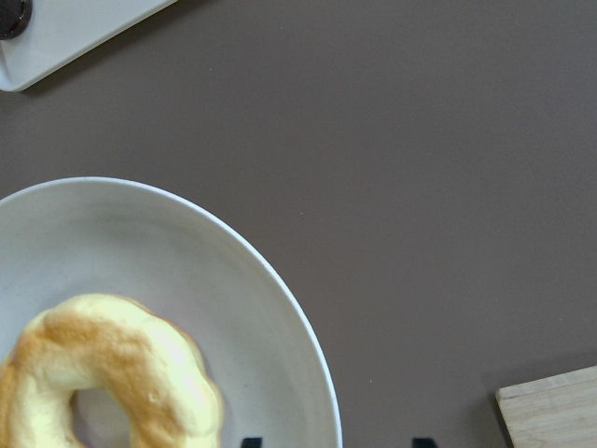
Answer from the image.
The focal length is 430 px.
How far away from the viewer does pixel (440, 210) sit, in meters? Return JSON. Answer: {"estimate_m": 0.313}
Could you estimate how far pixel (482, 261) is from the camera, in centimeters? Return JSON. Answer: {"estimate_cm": 30.4}
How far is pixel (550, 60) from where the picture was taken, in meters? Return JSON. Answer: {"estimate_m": 0.291}
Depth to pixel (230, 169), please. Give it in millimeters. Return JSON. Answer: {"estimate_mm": 362}
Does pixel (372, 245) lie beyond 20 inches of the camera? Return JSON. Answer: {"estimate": false}
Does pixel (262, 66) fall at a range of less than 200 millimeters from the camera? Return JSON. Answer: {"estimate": false}
